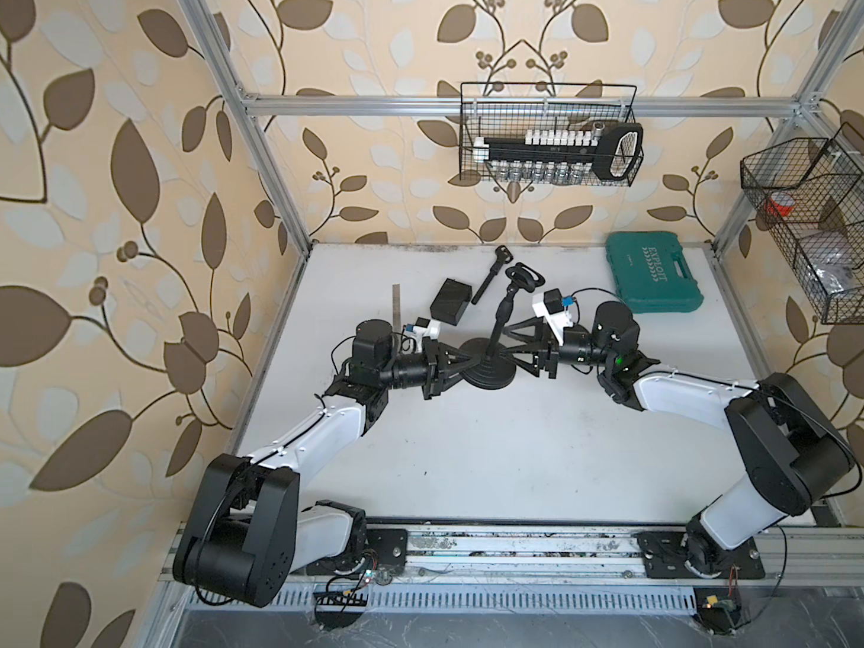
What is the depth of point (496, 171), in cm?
88.4
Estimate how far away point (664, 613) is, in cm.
70.0
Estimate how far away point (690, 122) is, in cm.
98.0
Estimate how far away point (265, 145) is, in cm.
101.6
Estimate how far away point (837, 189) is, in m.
0.81
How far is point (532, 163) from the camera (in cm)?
87.7
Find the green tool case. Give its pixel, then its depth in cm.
(651, 268), 110.7 cm
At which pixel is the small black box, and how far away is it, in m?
(449, 307), 1.048 m
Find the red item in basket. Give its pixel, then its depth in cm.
(779, 202), 89.0 cm
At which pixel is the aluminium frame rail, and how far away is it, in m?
(432, 549), 0.766 m
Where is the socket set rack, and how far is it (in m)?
(613, 151), 0.851 m
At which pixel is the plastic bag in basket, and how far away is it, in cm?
(833, 262), 75.4 cm
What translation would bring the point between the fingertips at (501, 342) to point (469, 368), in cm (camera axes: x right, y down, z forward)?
-5.6, 4.4, -1.5
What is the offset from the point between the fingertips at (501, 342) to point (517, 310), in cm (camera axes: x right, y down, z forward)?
2.4, -5.9, -6.3
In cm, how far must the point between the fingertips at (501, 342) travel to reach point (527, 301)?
10.7
